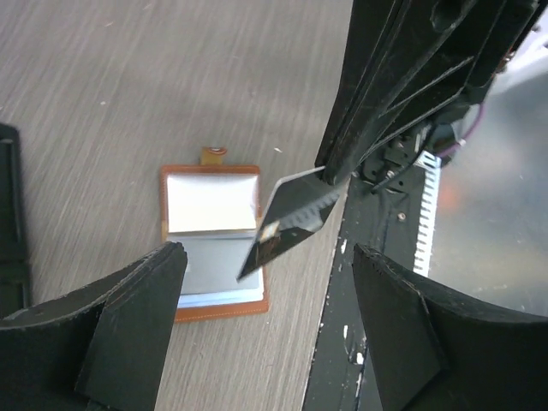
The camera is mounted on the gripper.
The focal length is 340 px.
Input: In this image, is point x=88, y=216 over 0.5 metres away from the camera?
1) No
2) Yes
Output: 1
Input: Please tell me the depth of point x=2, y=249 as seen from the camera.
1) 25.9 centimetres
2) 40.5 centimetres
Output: 1
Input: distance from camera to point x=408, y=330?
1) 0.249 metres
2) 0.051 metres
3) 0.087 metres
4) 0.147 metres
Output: 3
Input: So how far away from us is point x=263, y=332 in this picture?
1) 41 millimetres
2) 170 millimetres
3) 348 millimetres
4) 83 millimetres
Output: 3
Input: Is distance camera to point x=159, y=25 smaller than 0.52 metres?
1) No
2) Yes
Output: 2
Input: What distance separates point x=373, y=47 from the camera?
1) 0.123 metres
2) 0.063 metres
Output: 1
